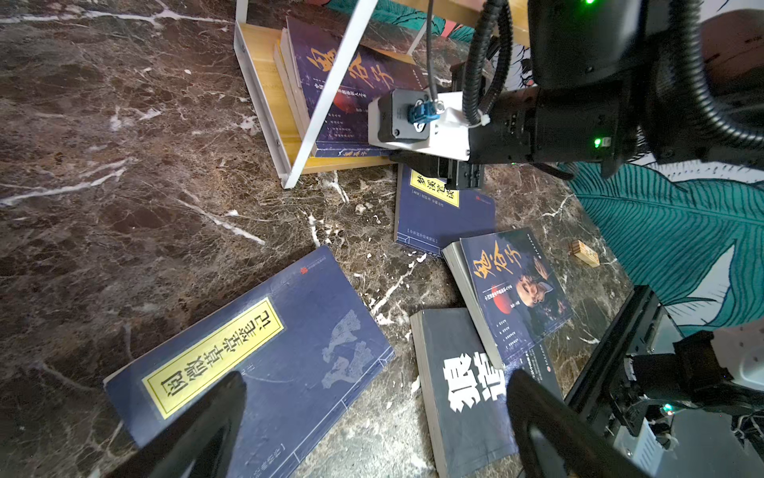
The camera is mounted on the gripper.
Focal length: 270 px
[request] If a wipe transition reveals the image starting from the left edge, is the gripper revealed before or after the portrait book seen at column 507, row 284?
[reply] before
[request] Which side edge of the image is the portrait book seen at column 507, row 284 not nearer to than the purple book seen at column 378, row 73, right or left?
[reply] left
